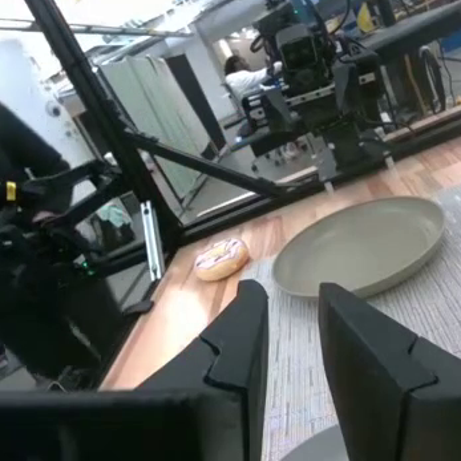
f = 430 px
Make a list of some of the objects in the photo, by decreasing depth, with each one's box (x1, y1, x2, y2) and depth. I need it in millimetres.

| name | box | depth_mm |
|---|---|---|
| green curtain | [102, 57, 209, 197] | 4256 |
| toy donut | [194, 238, 248, 282] | 605 |
| gray plate | [274, 197, 445, 299] | 494 |

